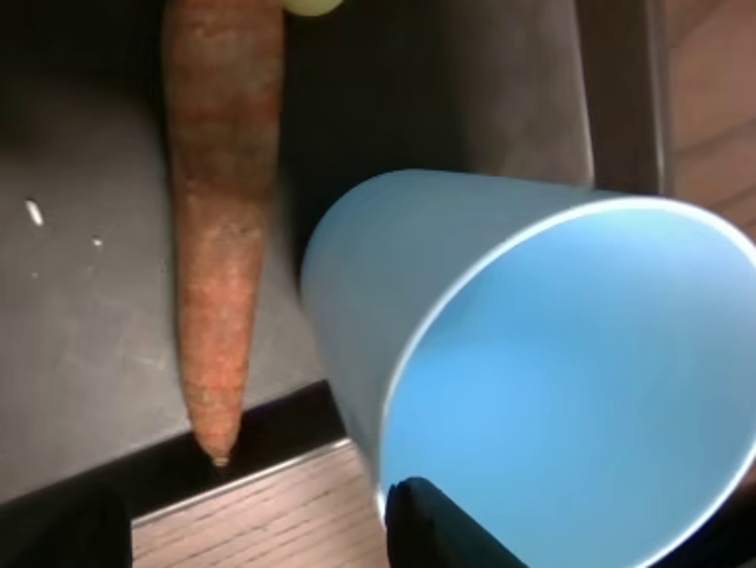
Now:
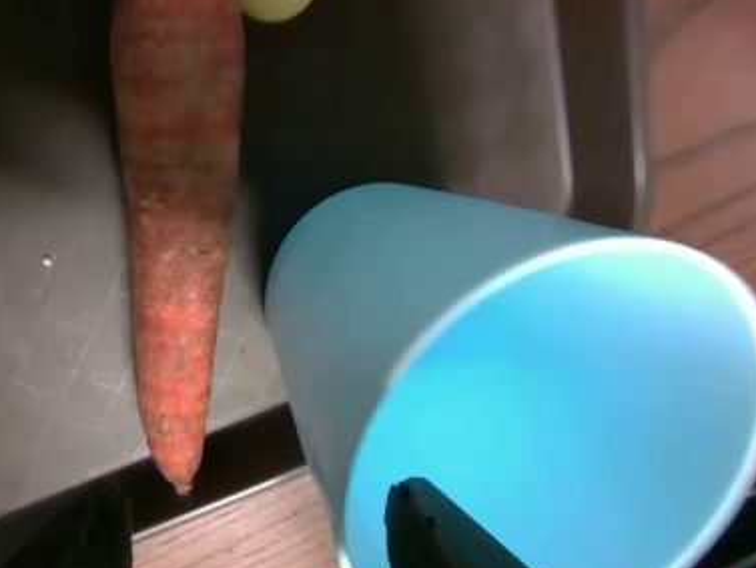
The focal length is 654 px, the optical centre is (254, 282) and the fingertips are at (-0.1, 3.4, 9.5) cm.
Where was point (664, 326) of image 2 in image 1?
[680, 290]
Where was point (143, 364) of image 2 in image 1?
[185, 338]
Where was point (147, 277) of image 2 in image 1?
[191, 254]
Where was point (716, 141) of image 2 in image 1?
[738, 133]
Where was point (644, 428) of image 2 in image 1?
[663, 393]
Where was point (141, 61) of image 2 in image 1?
[191, 50]
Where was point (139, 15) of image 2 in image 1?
[190, 7]
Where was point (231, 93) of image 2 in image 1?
[273, 80]
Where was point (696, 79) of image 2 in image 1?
[717, 72]
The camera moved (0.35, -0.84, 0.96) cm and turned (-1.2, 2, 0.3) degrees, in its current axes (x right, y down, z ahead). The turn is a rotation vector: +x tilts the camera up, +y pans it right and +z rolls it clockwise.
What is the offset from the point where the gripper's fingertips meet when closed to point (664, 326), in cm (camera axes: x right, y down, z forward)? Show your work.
Same point in image 1: (680, 290)
Lens distortion: small
Without the rotation = (680, 290) rotated by (1.2, -2, -0.3) degrees = (648, 274)
Disparity in y = 274 - 326 = -52 px
Pixels from centre = 274 - 282 = -8 px
Depth = (focal length * move down - pixels from centre * move ahead) / disparity = (654 * (-0.84) - (-8) * 0.96) / (-52) = (-549.36 - (-7.68)) / (-52) = -541.68 / (-52) = 10.4 cm
Right of the camera = (x - centre x) * depth / focal length = (664 - 254) * 10.4 / 654 = 6.5 cm
Down from the camera = (y - centre y) * depth / focal length = (326 - 282) * 10.4 / 654 = 0.7 cm
From the fingertips = (right, down, depth) - fingertips = (6.5, 0.7, 10.4) - (-0.1, 3.4, 9.5) = (6.6, -2.7, 0.9) cm
Between the fingers? no
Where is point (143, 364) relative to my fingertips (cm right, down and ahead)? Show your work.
Same point in image 1: (185, 338)
Lens distortion: small
Without the rotation = (185, 338) rotated by (1.2, -2, -0.3) degrees = (162, 325)
Disparity in y = 325 - 364 = -39 px
Pixels from centre = 325 - 282 = 43 px
Depth = (focal length * move down - pixels from centre * move ahead) / disparity = (654 * (-0.84) - 43 * 0.96) / (-39) = (-549.36 - 41.28) / (-39) = -590.64 / (-39) = 15.1 cm
Right of the camera = (x - centre x) * depth / focal length = (143 - 254) * 15.1 / 654 = -2.6 cm
Down from the camera = (y - centre y) * depth / focal length = (364 - 282) * 15.1 / 654 = 1.9 cm
From the fingertips = (right, down, depth) - fingertips = (-2.6, 1.9, 15.1) - (-0.1, 3.4, 9.5) = (-2.5, -1.5, 5.6) cm
Between the fingers? no
